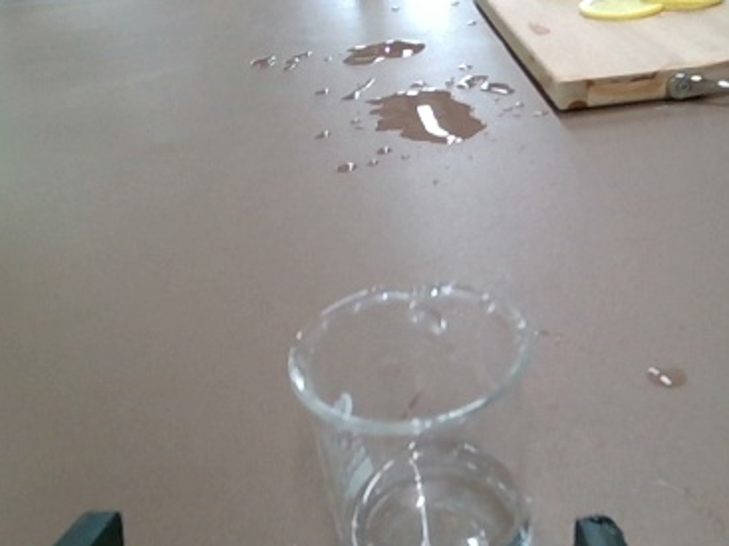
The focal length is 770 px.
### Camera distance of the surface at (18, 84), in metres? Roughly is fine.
0.64 m

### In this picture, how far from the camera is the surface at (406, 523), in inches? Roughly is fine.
7 in

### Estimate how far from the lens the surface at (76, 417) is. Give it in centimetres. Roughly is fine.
25 cm

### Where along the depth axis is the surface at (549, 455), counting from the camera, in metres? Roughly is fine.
0.20 m

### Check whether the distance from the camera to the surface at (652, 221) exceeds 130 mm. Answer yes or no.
yes

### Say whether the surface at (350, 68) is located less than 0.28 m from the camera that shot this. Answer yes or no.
no

